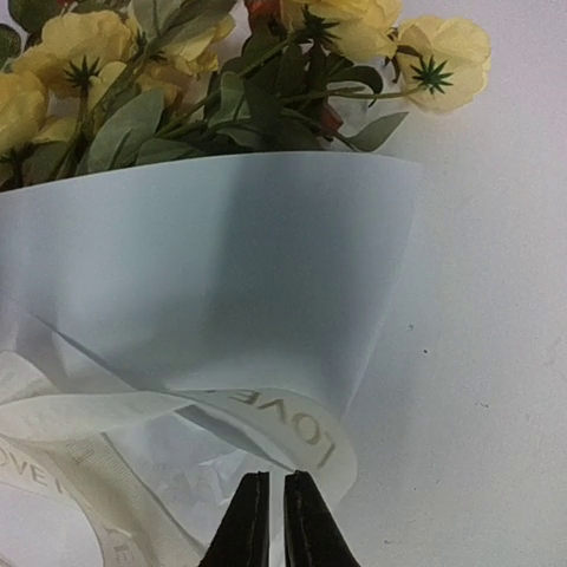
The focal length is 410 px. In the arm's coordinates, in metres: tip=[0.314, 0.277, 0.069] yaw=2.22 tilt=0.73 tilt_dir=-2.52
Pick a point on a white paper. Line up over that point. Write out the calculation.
White paper: at (201, 260)
Spot straight below the gripper: (278, 455)
Error right in the image ≈ -0.026 m
Error up in the image ≈ 0.068 m
Image right, in the arm's axes = (cos(yaw), sin(yaw)) = (cos(2.22), sin(2.22)) = (-0.605, 0.797)
Image up, in the arm's axes = (-sin(yaw), cos(yaw)) = (-0.797, -0.605)
Move = error right × image right + error up × image up = -0.026 × (-0.605, 0.797) + 0.068 × (-0.797, -0.605) = (-0.038, -0.062) m
Goal = tip + move = (0.314, 0.277) + (-0.038, -0.062) = (0.276, 0.215) m
Distance to move = √((-0.038)² + (-0.062)²) = 0.073 m
Lined up before the move (within 0.02 m)? 0.073 ≥ 0.02, so no
